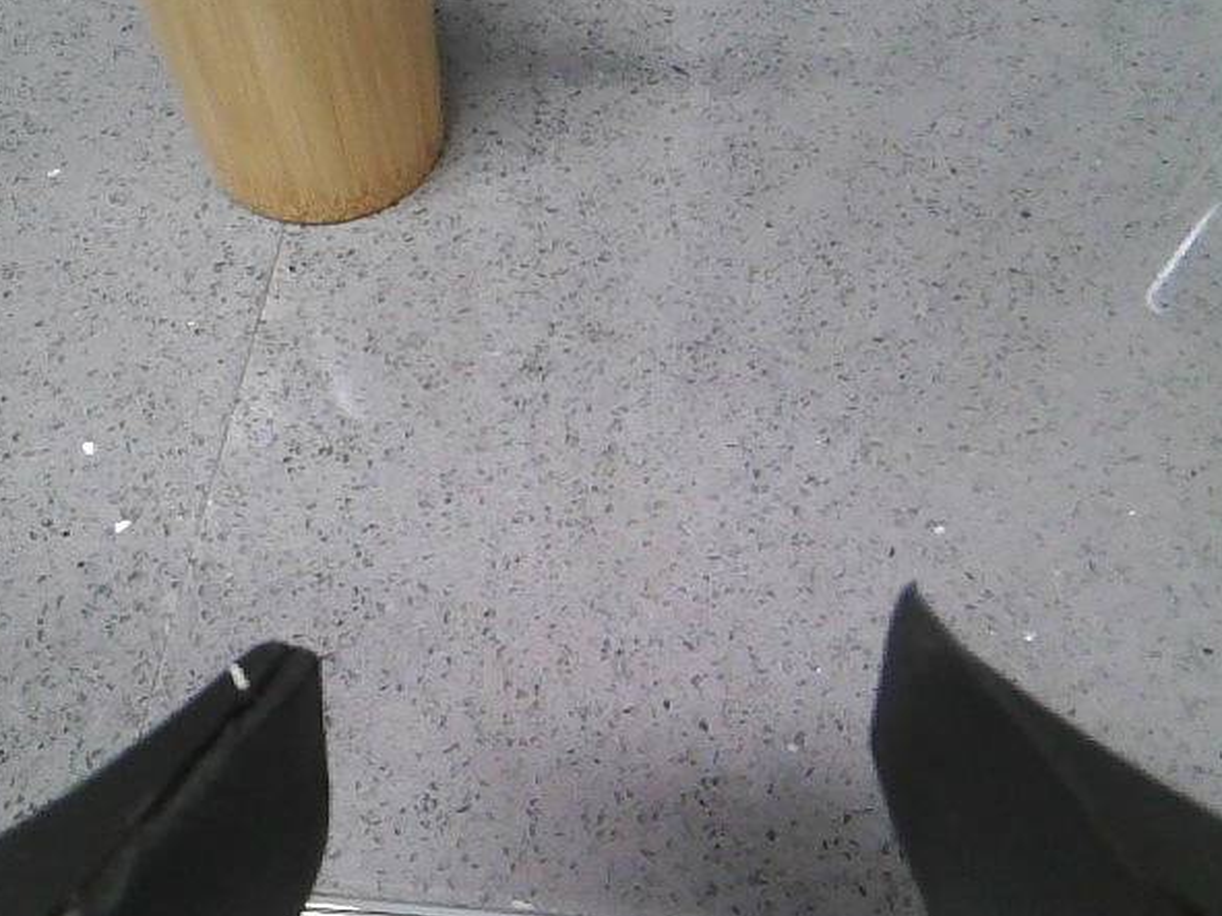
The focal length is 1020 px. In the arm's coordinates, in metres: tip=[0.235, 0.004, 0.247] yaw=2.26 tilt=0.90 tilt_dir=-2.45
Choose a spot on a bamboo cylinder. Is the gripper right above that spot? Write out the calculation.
Bamboo cylinder: pixel (292, 79)
Spot straight below the gripper: (605, 876)
Gap right in the picture ≈ -0.078 m
Gap up in the picture ≈ 0.194 m
Picture right, in the arm's axes = (cos(yaw), sin(yaw)) = (cos(2.26), sin(2.26)) = (-0.636, 0.772)
Picture up, in the arm's axes = (-sin(yaw), cos(yaw)) = (-0.772, -0.636)
Move = gap right * picture right + gap up * picture up = -0.078 * (-0.636, 0.772) + 0.194 * (-0.772, -0.636) = (-0.100, -0.184) m
Target = tip + move = (0.235, 0.004) + (-0.100, -0.184) = (0.135, -0.180) m
Distance to move = sqrt((-0.100)^2 + (-0.184)^2) = 0.209 m
Lined up (within 0.02 m)? 0.209 >= 0.02, so no
